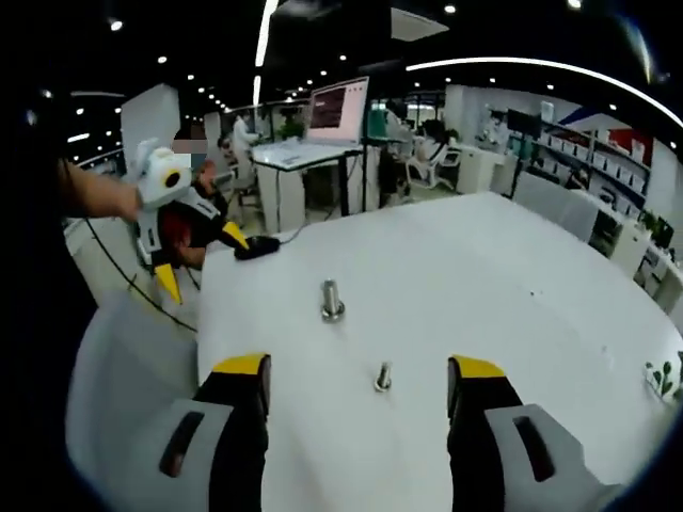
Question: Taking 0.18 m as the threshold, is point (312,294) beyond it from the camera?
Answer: yes

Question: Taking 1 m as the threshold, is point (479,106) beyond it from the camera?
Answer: yes

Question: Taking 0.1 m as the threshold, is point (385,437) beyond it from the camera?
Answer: yes

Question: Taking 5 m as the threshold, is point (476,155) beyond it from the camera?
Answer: no

